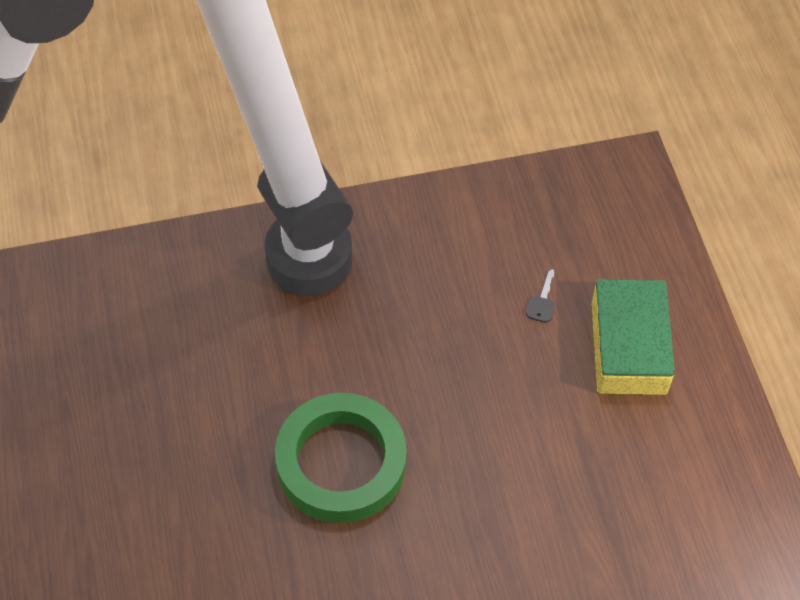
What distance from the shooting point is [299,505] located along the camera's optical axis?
1268mm

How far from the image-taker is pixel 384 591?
123.8cm

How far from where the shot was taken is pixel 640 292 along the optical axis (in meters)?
1.347

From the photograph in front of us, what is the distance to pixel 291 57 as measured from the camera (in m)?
2.441

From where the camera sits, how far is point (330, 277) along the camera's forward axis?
1369 millimetres

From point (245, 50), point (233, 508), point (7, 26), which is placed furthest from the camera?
point (233, 508)

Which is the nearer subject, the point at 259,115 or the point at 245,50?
the point at 245,50

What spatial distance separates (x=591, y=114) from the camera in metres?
2.385

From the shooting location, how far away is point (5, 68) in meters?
0.971

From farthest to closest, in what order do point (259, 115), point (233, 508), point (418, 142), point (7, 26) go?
point (418, 142)
point (233, 508)
point (259, 115)
point (7, 26)

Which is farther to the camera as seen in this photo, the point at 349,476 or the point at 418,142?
the point at 418,142

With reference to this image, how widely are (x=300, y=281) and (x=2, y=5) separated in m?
0.504

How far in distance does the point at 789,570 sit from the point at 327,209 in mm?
492

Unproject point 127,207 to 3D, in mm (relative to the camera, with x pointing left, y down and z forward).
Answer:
(413, -140, 2281)

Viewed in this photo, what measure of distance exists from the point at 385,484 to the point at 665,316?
0.293 m

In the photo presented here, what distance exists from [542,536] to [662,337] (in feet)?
0.681

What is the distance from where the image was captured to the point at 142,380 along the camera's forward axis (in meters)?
1.340

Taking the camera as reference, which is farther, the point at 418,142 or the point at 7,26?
the point at 418,142

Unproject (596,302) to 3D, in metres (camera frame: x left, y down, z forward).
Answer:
(-0.176, 0.002, 1.351)

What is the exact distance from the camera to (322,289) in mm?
1379

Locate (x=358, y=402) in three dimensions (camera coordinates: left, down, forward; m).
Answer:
(0.036, 0.089, 1.303)

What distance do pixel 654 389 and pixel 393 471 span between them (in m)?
0.246

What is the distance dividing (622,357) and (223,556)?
1.254 ft
